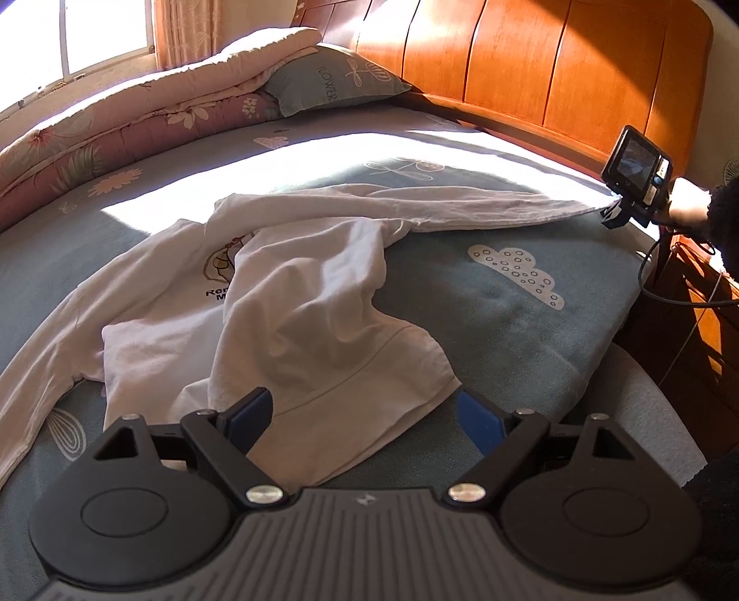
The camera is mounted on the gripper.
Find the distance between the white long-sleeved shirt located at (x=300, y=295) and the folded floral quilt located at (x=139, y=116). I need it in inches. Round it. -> 35
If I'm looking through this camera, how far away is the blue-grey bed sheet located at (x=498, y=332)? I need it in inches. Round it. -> 12
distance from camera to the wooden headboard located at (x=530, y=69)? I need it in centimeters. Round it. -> 63
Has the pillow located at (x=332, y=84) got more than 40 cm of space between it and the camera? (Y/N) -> Y.
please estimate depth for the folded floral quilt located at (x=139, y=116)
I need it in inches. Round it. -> 27
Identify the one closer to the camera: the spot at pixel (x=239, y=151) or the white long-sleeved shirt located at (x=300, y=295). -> white long-sleeved shirt located at (x=300, y=295)
